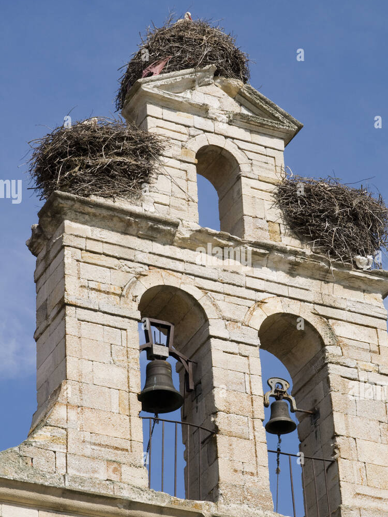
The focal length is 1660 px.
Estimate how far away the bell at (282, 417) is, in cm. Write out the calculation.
Endpoints: (279, 400), (279, 435)
Actual span ≈ 32.8 cm
Span in pixels = 435 - 400 = 35 px
Depth = focal length × actual span / span in pixels = 1660 × 32.8 / 35 = 1555.7 cm
